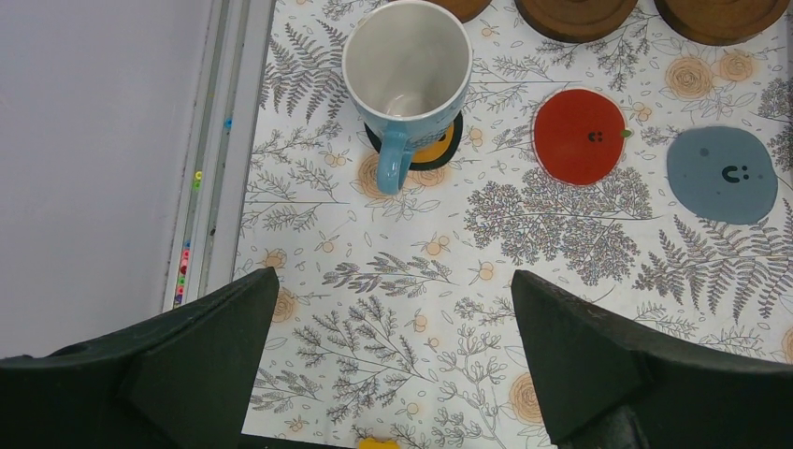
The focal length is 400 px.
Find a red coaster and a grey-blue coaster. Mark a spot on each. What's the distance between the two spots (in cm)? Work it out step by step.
Red coaster: at (582, 133), depth: about 34.4 cm
Grey-blue coaster: at (719, 166), depth: about 33.3 cm
Difference across the image: about 11.5 cm
Depth difference = 34.4 - 33.3 = 1.1 cm
Straight-line distance = sqrt(difference across the image^2 + depth difference^2) = sqrt(11.5^2 + 1.1^2) = 11.6 cm
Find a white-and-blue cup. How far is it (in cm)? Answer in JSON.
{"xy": [409, 53], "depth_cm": 30.5}
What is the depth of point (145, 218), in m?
0.363
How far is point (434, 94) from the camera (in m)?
0.335
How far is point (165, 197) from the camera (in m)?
0.387
